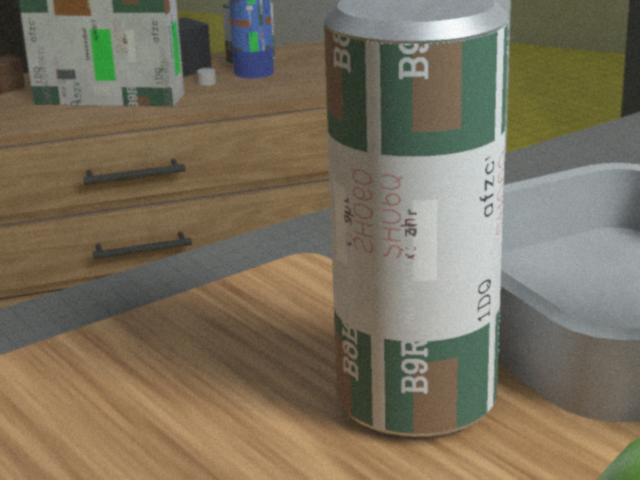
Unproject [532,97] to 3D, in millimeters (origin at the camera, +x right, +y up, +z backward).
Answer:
(617, 414, -3405)

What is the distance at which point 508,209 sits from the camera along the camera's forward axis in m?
0.48

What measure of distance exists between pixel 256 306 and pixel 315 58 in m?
1.39

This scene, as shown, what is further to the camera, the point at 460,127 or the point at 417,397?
the point at 417,397

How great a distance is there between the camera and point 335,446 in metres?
0.37

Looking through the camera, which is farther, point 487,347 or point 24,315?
point 24,315

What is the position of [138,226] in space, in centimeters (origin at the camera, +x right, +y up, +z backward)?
(-25.0, 1.9, -161.4)

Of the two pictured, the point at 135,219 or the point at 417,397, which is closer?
the point at 417,397

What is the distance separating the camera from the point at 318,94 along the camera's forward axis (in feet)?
5.38

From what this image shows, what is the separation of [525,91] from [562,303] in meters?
3.09

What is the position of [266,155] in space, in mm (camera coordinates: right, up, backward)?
(-74, 117, -1627)

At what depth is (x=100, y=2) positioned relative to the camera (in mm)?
1566

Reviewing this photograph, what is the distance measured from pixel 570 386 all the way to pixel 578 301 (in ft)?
0.24

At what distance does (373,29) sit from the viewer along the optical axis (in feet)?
1.05

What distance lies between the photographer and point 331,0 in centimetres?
199.0

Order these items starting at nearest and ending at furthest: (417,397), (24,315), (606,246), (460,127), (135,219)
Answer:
(460,127)
(417,397)
(24,315)
(606,246)
(135,219)

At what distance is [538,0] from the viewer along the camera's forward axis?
3.86 m

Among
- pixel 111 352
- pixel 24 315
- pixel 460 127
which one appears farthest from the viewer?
pixel 24 315

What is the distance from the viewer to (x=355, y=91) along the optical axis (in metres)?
0.33

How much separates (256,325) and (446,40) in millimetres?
166

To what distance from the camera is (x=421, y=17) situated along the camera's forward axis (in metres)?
0.32

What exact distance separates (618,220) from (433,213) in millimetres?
197

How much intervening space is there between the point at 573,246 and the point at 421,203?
0.580 ft
